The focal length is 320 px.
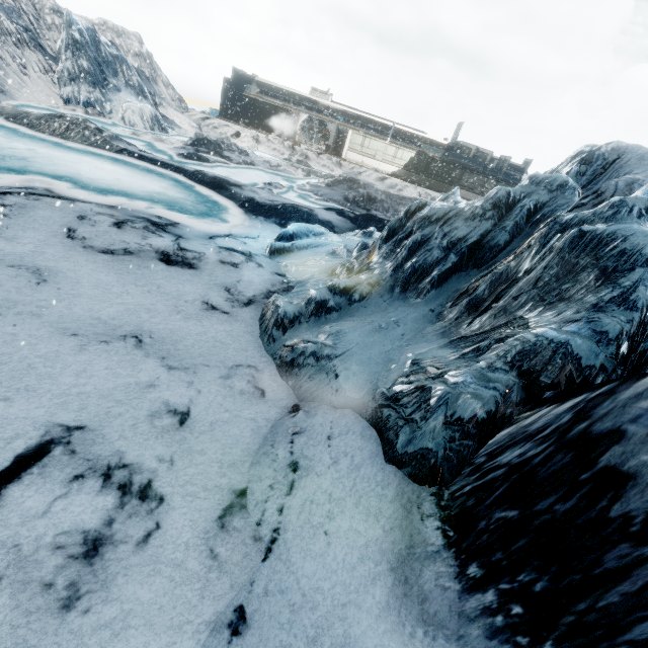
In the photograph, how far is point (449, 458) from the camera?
12.1 ft

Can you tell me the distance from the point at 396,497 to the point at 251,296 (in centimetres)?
531

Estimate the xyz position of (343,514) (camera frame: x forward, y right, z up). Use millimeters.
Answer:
(3633, 221, -2140)

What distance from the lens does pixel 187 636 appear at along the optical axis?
273 centimetres

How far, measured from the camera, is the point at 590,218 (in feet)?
13.7

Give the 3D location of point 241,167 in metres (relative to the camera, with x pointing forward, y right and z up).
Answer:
(21.61, -5.50, 10.43)

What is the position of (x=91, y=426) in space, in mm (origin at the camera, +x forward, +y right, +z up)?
(3977, -2852, -1261)

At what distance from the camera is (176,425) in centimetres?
434

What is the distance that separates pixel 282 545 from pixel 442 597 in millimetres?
1598

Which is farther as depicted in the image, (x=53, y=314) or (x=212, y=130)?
(x=212, y=130)

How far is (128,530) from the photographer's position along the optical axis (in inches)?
125

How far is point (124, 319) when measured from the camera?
591 cm

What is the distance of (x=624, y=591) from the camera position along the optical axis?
210cm

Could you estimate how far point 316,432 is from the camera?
450 cm

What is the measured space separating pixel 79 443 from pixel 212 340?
107 inches

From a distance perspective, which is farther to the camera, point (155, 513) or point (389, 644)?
point (155, 513)

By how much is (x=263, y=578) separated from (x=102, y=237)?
26.8ft

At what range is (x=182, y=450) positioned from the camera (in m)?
4.07

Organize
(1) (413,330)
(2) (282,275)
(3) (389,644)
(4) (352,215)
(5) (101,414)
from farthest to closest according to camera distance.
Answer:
(4) (352,215), (2) (282,275), (1) (413,330), (5) (101,414), (3) (389,644)

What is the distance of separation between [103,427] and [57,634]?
1981 mm

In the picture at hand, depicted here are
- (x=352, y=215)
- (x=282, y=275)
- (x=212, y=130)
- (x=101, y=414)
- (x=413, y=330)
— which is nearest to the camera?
(x=101, y=414)

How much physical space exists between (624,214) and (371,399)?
12.8 ft

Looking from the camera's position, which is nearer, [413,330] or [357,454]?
[357,454]
